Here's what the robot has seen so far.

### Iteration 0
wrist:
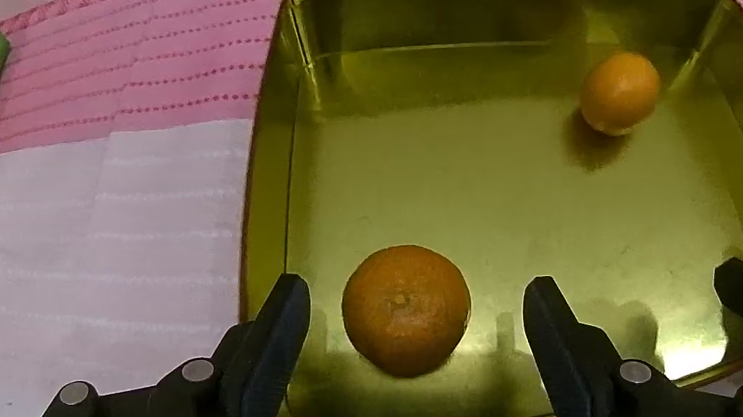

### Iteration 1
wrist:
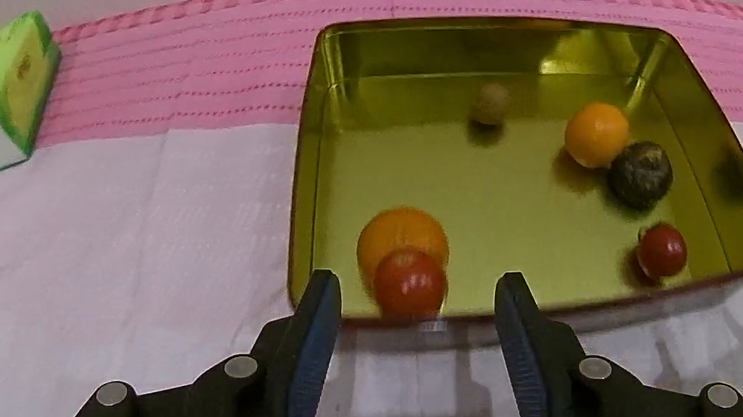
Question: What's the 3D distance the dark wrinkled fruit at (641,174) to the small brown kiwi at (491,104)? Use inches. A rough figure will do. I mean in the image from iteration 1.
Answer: Around 4 inches.

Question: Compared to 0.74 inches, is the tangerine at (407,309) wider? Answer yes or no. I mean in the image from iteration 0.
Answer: Yes.

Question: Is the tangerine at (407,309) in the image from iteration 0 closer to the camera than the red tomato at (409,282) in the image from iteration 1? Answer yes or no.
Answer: Yes.

